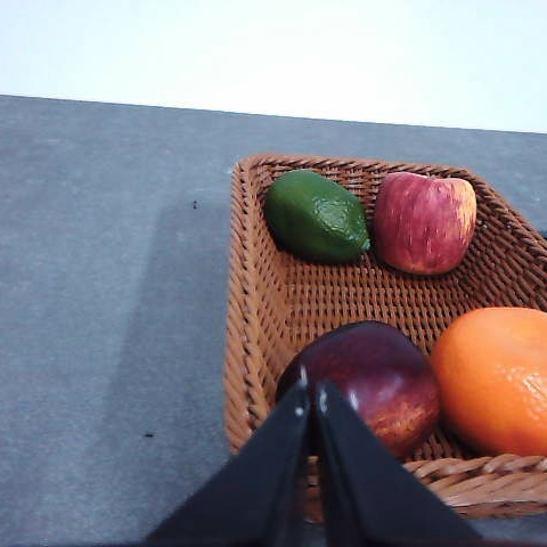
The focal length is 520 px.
Give me the width of the green fruit at (315, 217), please.
Answer:
79 mm
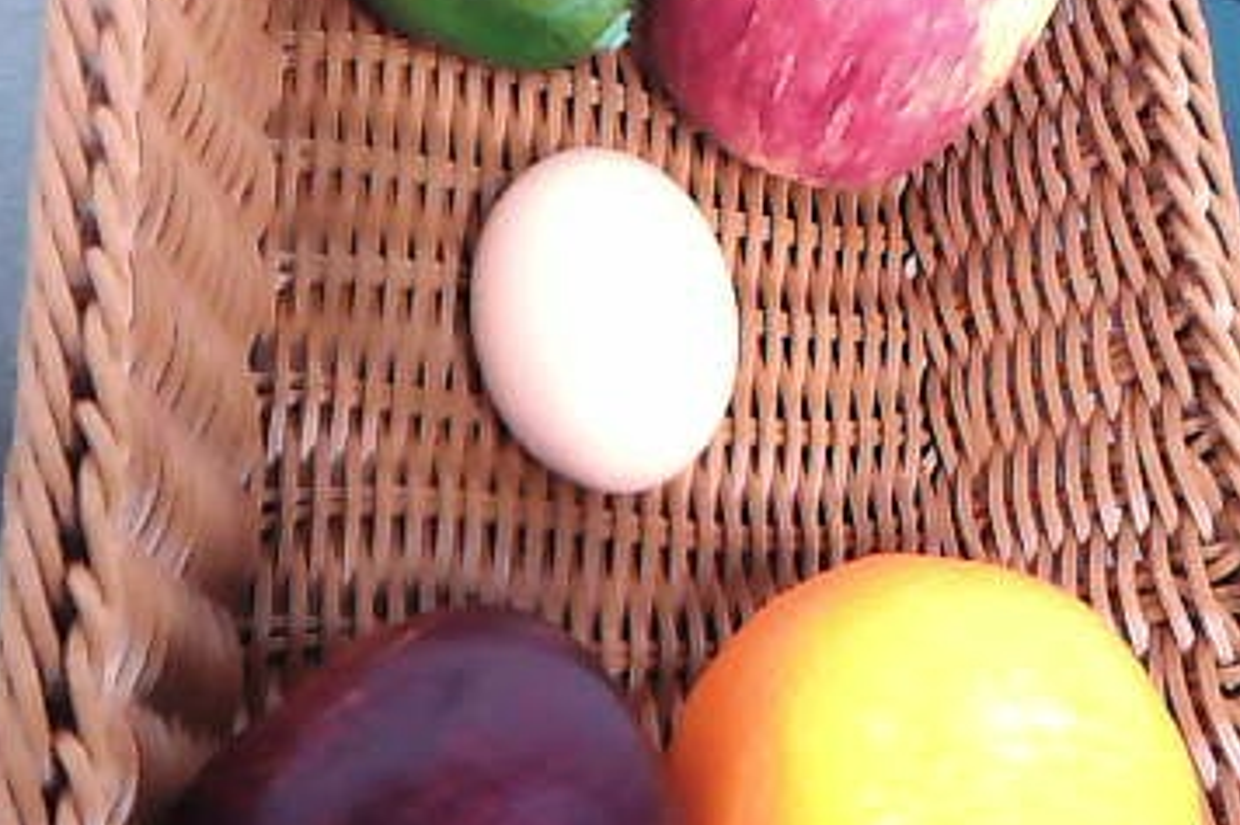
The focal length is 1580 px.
Give me the width of the egg at (600, 294), please.
Answer:
43 mm
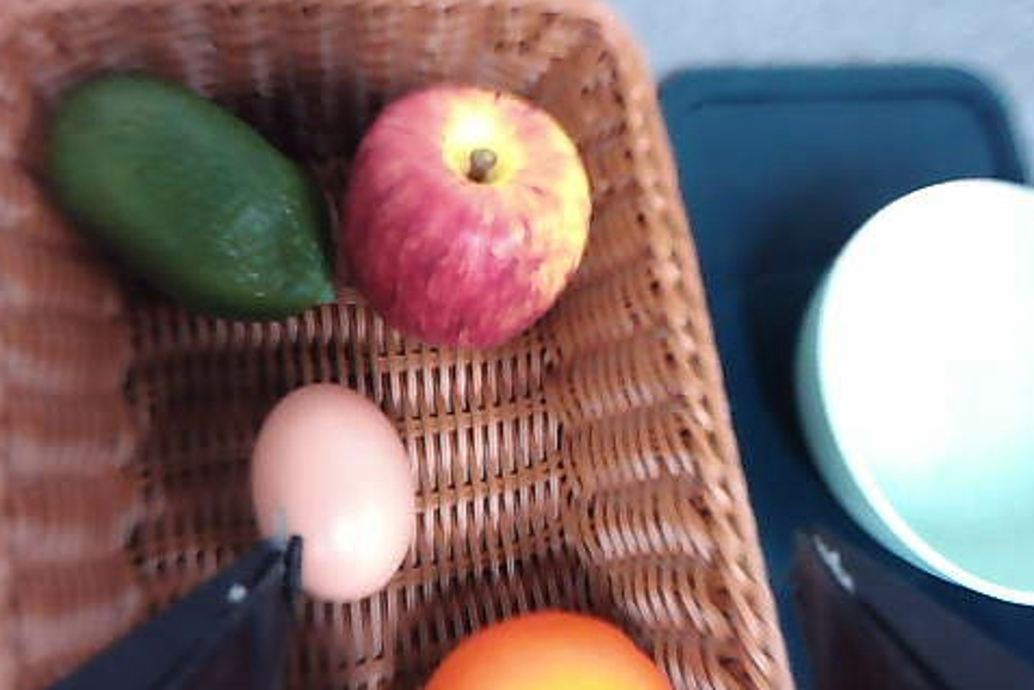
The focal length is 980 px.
Give me the width of the green avocado at (198, 205), please.
Answer:
48 mm
